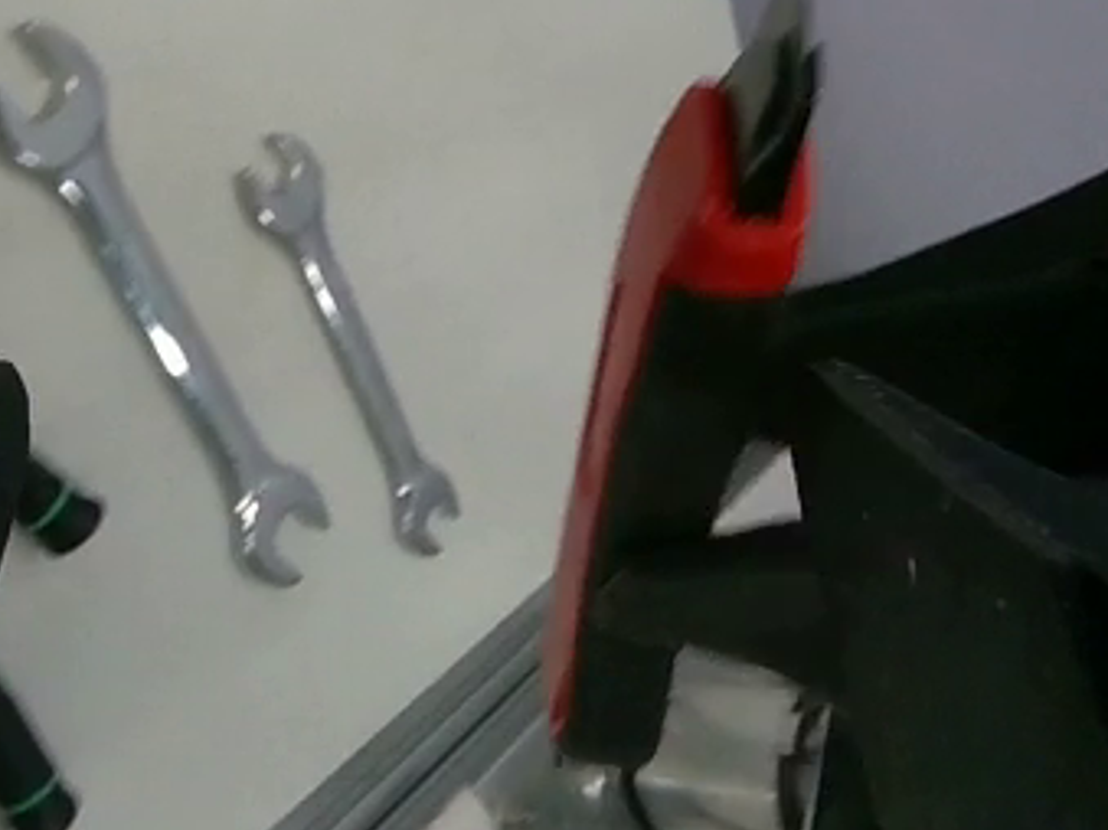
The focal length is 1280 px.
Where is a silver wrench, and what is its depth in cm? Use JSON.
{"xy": [63, 148], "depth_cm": 34.6}
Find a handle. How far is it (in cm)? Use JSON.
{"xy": [4, 753], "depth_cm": 30.6}
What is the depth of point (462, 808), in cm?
44.6
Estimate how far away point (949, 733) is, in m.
0.10
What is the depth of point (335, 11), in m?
0.44
